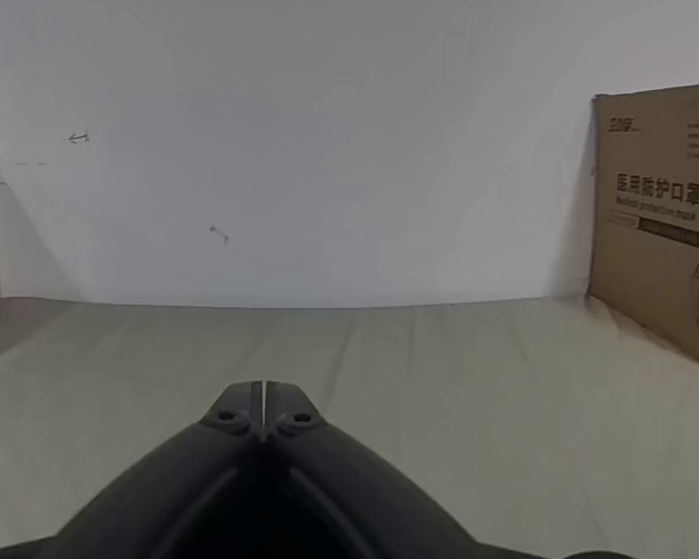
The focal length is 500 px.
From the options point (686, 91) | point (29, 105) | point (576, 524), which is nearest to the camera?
point (576, 524)

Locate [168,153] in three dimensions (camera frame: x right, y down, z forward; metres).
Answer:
(-0.403, -0.275, 1.032)

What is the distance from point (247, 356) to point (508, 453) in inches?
18.60

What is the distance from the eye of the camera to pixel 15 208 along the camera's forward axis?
3.351 ft

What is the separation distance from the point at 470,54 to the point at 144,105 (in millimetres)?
759

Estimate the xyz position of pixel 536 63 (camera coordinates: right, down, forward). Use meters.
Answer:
(0.465, -0.489, 1.069)

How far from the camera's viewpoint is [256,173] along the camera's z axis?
106.8 cm

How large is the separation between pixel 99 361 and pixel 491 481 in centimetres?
64.0

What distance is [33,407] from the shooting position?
24.23 inches

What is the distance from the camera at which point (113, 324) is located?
37.70 inches

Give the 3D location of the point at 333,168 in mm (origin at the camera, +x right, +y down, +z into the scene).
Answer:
(-33, -245, 1084)

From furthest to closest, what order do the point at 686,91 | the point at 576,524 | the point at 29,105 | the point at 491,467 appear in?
the point at 29,105
the point at 686,91
the point at 491,467
the point at 576,524

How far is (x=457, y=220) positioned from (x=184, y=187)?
25.04 inches

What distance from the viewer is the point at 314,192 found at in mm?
1094

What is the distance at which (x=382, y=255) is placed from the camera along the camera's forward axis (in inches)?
45.37

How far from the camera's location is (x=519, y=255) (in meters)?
1.20

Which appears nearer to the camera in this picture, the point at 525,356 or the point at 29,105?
the point at 525,356

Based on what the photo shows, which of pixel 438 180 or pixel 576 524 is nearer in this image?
pixel 576 524

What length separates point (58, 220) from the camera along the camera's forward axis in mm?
1043

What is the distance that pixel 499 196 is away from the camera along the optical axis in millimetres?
1149

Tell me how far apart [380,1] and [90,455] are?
1030 mm

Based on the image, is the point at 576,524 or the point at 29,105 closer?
the point at 576,524

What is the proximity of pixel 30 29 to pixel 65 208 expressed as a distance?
454 mm
